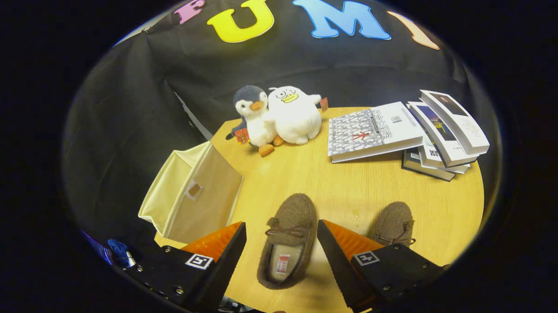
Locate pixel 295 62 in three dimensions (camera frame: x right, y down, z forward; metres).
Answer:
(0.068, -0.452, 0.509)

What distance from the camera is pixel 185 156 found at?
37.5 cm

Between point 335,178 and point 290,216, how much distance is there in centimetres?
16.7

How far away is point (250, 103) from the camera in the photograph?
14.80 inches

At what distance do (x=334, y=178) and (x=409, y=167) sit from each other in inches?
8.16

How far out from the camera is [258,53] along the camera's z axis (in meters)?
0.507

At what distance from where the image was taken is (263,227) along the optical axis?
315 mm

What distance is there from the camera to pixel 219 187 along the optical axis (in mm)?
335

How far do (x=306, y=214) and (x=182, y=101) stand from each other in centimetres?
115.0

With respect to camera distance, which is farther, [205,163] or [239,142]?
[239,142]

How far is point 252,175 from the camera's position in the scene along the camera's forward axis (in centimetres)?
44.4

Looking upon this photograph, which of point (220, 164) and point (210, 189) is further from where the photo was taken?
point (220, 164)

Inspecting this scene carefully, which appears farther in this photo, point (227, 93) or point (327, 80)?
point (227, 93)

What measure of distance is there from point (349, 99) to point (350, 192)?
488mm

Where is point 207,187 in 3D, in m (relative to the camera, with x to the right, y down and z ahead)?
(-0.157, 0.077, 0.300)

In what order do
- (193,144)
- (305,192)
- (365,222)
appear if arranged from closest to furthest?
1. (365,222)
2. (305,192)
3. (193,144)

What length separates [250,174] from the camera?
1.472ft

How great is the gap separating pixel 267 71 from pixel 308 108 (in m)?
0.369

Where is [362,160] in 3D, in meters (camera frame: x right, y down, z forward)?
(0.212, 0.008, 0.344)

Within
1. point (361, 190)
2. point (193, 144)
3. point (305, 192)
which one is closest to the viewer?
point (361, 190)

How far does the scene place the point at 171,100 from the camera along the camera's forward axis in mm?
768

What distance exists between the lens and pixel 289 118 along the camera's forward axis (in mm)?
392

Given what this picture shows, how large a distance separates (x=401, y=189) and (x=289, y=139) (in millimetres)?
343
